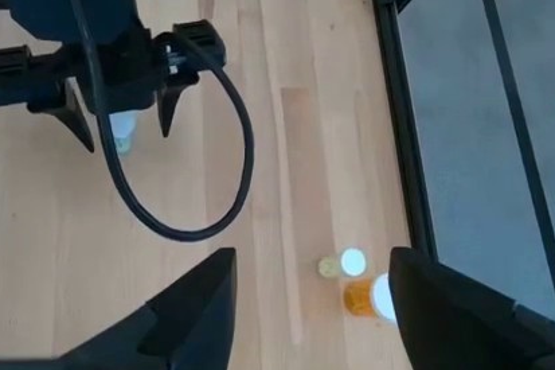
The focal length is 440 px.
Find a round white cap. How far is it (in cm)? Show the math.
Position in the image: (378, 295)
Edge pixels: (377, 278), (385, 319)
Span in the image = sqrt((385 - 377)**2 + (319 - 278)**2) = 42 px
Real span ~ 3.9 cm
Distance from the camera = focal length * real span / span in the image = 440 * 3.9 / 42 = 40.9 cm
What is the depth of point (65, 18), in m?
0.228
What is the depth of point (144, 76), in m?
0.290
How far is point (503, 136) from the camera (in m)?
1.771
